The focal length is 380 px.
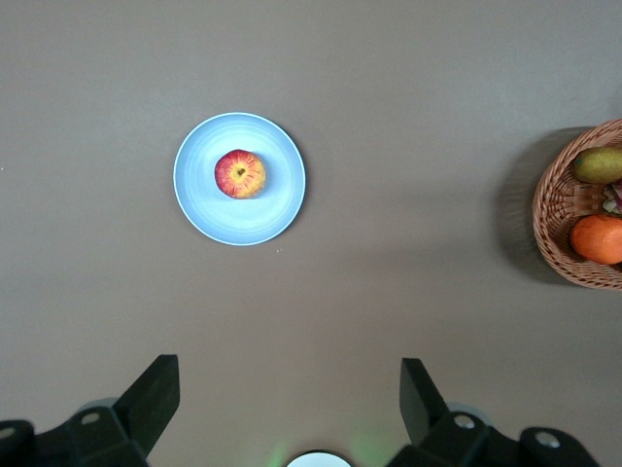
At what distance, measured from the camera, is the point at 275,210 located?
58.9 centimetres

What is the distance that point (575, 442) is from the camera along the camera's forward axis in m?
0.097

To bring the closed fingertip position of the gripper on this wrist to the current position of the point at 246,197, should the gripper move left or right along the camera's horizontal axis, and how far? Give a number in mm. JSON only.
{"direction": "left", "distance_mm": 86}

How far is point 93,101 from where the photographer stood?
566 millimetres

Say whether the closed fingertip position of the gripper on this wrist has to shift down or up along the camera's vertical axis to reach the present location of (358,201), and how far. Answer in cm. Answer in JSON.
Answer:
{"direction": "up", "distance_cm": 11.9}

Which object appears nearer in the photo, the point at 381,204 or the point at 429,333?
the point at 381,204

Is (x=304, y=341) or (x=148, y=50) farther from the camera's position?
(x=304, y=341)

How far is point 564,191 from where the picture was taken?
1.870 feet

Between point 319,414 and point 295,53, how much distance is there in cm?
60.6

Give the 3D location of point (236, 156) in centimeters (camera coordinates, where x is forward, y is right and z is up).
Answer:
(52.4, -10.8, 11.3)

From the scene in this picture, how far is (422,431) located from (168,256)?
570 millimetres

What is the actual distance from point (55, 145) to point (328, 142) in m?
0.425

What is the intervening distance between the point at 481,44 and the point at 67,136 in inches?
25.13

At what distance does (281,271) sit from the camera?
622 millimetres

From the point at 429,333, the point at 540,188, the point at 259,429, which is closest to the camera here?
the point at 540,188

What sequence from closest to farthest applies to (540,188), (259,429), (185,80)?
(540,188)
(185,80)
(259,429)

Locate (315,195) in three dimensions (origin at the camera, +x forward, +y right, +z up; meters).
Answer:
(0.593, 0.002, 0.067)

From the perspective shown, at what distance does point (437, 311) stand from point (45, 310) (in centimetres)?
67.1

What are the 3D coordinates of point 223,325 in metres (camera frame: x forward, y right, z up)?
(0.644, -0.156, -0.150)

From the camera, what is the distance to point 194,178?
58.1 cm

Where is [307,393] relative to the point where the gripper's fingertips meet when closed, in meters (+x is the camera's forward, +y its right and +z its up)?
(0.506, -0.001, -0.215)

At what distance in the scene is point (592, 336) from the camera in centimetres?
63.9

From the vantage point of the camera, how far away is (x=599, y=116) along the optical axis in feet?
1.844

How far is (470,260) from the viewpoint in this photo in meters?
0.614

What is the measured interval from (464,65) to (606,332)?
1.663 feet

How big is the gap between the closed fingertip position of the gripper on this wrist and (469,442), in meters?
0.085
